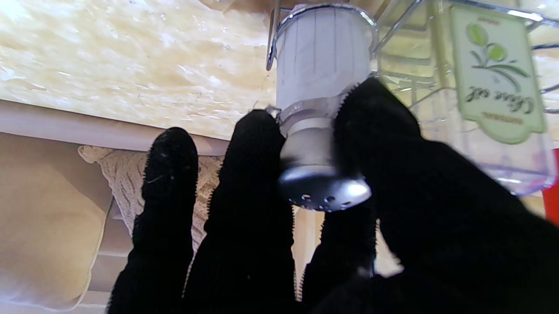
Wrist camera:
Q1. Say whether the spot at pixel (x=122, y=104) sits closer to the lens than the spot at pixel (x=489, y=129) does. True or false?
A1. false

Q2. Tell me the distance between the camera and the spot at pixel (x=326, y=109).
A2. Close to 9.6 cm.

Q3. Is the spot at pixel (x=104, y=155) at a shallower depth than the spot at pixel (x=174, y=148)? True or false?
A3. false

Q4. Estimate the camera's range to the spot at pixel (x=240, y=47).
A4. Roughly 18.5 cm from the viewpoint.

